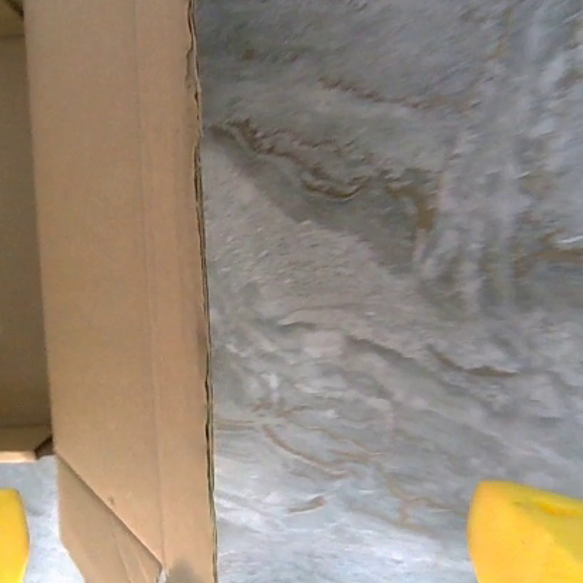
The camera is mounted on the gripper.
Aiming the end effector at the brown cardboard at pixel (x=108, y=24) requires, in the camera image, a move up.
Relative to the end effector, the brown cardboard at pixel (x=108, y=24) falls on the left.
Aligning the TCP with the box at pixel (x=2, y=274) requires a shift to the left.
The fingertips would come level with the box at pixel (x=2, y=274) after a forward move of 28.4 centimetres.
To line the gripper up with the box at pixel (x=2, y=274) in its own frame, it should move 16.5 centimetres left and 7.3 centimetres down.
